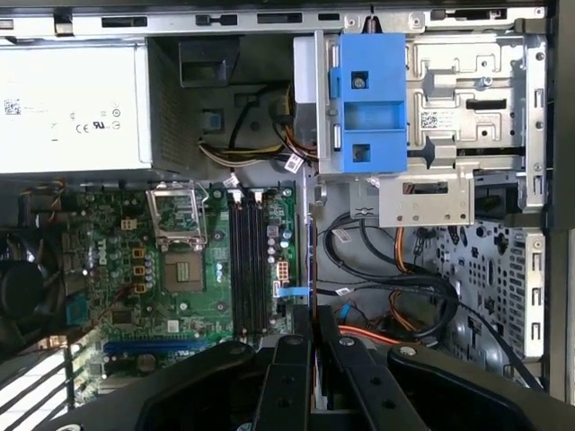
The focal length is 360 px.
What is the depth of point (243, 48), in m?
0.247
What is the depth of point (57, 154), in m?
0.223
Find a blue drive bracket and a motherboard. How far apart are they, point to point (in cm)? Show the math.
Blue drive bracket: at (368, 84), depth ≈ 21.0 cm
Motherboard: at (153, 304), depth ≈ 37.2 cm
Offset across the image ≈ 25.5 cm
Depth offset = 37.2 − 21.0 = 16.2 cm
Distance = √(offset across the image² + depth offset²) = √(25.5² + 16.2²) = 30.2 cm
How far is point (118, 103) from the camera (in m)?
0.221
